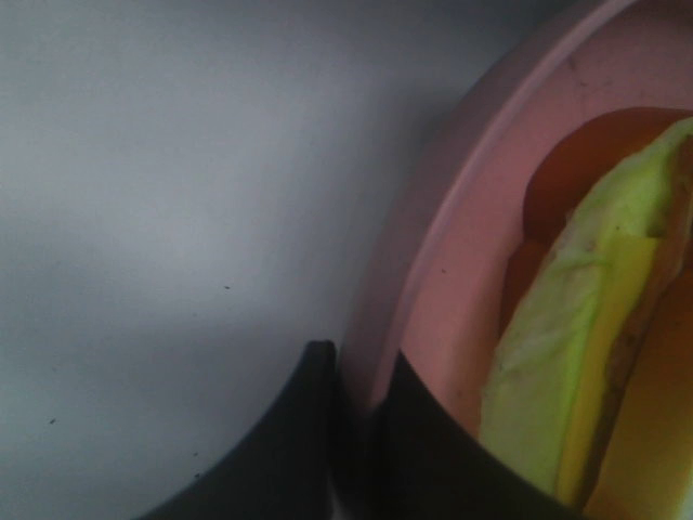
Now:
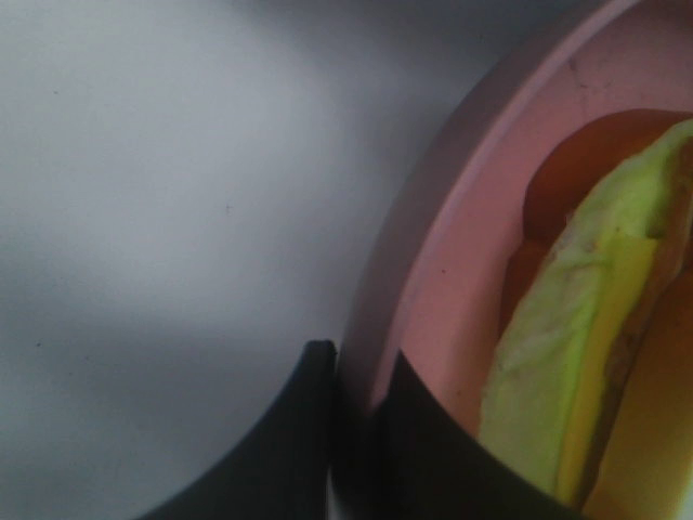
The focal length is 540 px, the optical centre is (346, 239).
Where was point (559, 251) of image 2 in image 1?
moved
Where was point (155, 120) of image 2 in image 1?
out of view
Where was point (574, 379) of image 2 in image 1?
moved
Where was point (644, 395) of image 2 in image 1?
moved
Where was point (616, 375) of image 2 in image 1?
moved
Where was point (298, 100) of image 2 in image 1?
out of view
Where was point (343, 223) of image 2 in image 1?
[29, 241]
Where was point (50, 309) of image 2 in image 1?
out of view
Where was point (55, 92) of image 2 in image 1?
out of view
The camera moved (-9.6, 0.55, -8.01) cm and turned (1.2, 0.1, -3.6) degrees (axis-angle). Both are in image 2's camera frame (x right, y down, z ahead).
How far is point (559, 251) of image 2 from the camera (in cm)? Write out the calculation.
Match in image 1: it moved, so can't triangulate
Depth ≈ 12.2 cm
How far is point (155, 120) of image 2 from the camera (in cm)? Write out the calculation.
Match in image 1: out of view, so can't triangulate
Depth ≈ 20.0 cm
